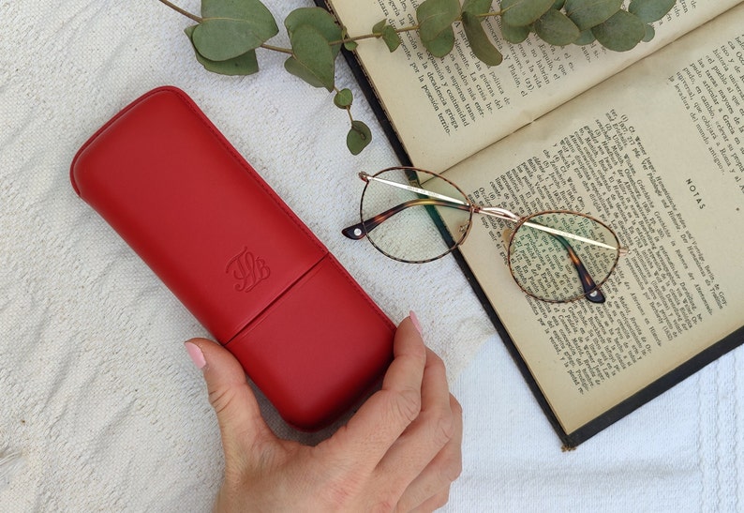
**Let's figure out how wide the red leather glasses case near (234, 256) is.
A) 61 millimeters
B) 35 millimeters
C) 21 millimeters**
A

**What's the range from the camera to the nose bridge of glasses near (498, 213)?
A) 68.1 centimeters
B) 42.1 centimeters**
B

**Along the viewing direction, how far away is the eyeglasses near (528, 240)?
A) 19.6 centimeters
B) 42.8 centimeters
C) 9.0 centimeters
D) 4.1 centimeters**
B

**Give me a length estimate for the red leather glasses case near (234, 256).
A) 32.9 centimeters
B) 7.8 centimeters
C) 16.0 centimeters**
C

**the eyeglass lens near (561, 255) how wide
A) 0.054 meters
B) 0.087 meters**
A

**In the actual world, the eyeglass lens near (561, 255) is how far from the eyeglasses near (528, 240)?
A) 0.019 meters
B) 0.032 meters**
A

